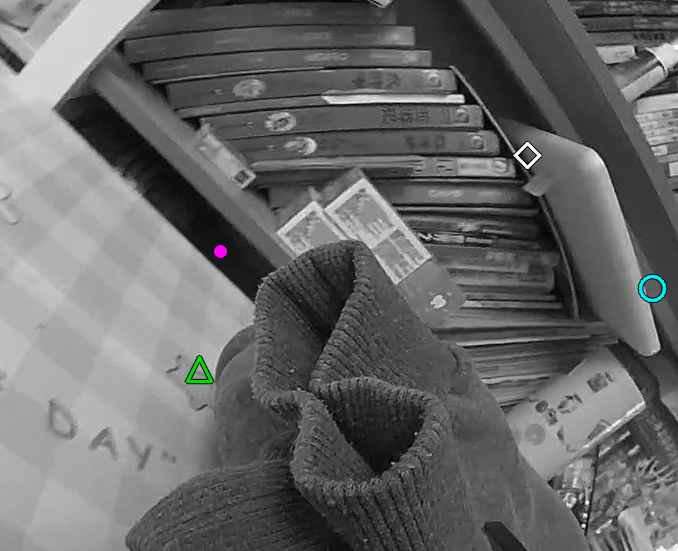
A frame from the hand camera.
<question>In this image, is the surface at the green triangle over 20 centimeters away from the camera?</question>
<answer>yes</answer>
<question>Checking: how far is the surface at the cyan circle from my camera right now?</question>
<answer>61.1 centimeters</answer>
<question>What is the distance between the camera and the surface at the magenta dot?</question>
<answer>47.3 centimeters</answer>
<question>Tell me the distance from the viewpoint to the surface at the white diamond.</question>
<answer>49.4 centimeters</answer>
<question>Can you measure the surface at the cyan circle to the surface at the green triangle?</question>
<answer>54.3 centimeters</answer>
